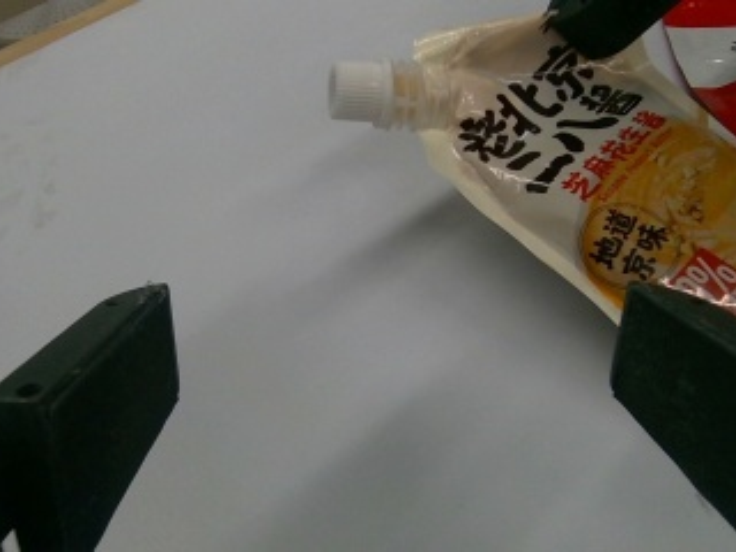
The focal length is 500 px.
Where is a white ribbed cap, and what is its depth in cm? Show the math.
Pixel: (362, 79)
Endpoints: (330, 95), (392, 95)
Size in pixels = 392 - 330 = 62 px
Actual size ≈ 1.8 cm
Depth = focal length × actual size / size in pixels = 500 × 1.8 / 62 = 14.5 cm
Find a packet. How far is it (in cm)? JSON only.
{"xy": [569, 141], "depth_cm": 15.4}
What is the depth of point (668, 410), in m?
0.08
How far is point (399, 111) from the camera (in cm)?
15.1
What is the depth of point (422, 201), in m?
0.20
